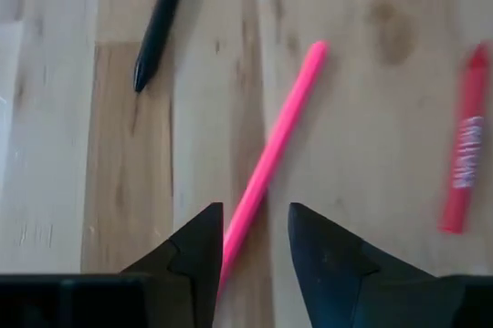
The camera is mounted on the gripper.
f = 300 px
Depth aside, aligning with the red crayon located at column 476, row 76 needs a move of 10 cm to the right and 5 cm up.
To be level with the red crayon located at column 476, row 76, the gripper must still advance 4 cm.
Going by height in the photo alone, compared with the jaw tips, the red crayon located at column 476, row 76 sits higher.
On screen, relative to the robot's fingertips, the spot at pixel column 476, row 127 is higher.
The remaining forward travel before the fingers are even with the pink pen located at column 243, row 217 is 2 cm.
